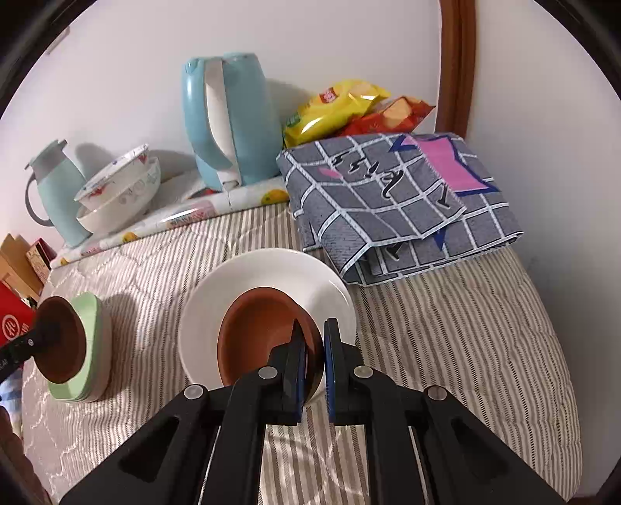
depth of the surface at column 283, row 201
Reply in plain English. Answer: Looks like 310 millimetres.
From where this photo was taken, how far away is the surface at column 162, row 120? Reply in plain English. Answer: The camera is 331 millimetres from the surface at column 162, row 120.
i need the depth for the surface at column 254, row 79
Reply in plain English. Answer: About 240 millimetres from the camera.
Find the difference in distance from the camera, the surface at column 440, row 136 versus the surface at column 287, row 420. Reply in plain English. Answer: That's about 212 millimetres.
